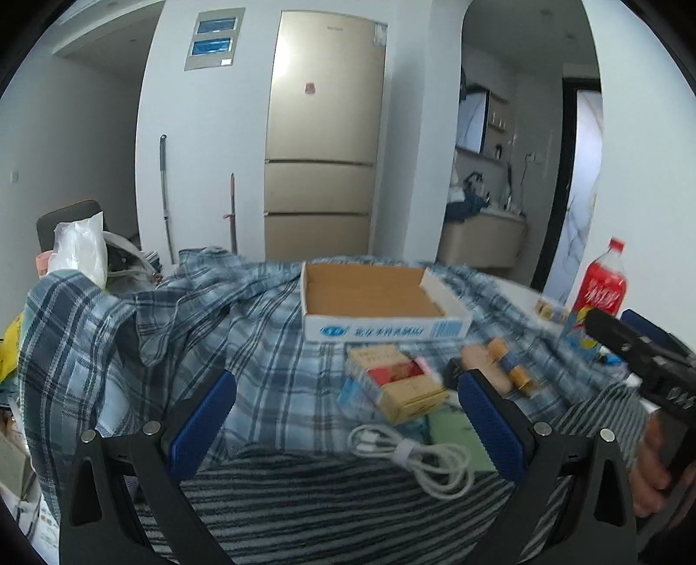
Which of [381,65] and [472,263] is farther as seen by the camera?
[472,263]

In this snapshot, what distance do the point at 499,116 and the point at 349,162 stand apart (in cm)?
162.8

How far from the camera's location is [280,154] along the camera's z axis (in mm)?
1045

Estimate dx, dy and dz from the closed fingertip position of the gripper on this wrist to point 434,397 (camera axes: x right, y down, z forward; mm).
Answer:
(76, 57, 82)

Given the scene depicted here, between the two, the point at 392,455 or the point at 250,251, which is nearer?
the point at 392,455

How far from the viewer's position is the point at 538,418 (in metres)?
0.23

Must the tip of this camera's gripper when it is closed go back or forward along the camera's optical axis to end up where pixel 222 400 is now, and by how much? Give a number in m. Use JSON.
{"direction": "back", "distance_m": 0.043}

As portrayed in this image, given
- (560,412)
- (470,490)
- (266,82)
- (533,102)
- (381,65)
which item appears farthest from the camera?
(533,102)

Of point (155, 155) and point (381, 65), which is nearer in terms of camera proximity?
point (381, 65)

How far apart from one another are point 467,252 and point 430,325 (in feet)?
4.87

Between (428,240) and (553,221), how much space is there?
113.9 centimetres

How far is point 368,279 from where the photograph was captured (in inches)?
19.92

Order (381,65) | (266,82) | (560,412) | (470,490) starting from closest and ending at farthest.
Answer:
(470,490) → (560,412) → (381,65) → (266,82)

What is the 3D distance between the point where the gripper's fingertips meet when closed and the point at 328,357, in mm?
193

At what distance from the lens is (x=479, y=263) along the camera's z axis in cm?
171.2

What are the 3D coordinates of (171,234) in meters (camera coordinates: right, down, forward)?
(-1.189, -0.392, 1.486)

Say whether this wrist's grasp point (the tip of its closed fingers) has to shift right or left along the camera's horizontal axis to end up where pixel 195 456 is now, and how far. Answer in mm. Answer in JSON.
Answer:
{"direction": "left", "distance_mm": 47}

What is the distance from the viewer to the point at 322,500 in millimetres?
135

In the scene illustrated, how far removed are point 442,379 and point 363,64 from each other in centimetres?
133.1

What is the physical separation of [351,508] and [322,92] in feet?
4.35

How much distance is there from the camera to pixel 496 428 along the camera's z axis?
0.226 feet

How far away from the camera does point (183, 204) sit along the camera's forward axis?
4.670ft

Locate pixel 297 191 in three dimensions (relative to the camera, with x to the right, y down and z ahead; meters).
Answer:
(-0.231, -0.467, 1.146)

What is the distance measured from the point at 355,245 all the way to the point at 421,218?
0.44 m

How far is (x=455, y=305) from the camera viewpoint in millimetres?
404

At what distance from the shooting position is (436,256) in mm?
1728

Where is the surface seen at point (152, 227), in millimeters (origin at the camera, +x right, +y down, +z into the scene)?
(-1321, -447, 1414)
